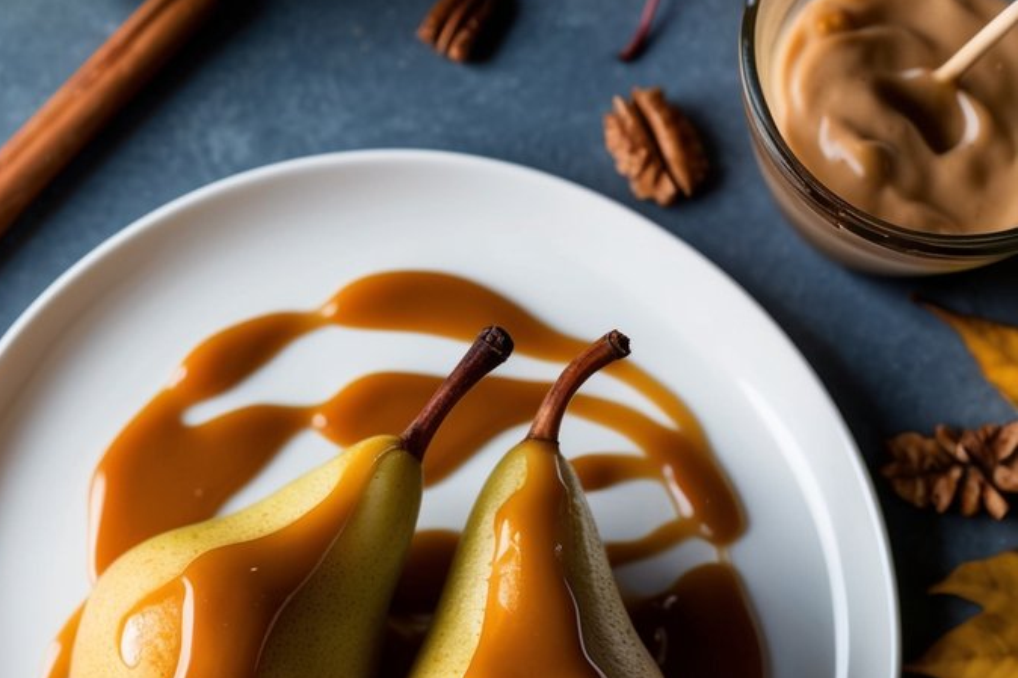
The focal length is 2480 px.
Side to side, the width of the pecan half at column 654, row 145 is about 21 mm.
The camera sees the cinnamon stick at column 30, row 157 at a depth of 579 mm.
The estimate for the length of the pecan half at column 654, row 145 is 29 mm.
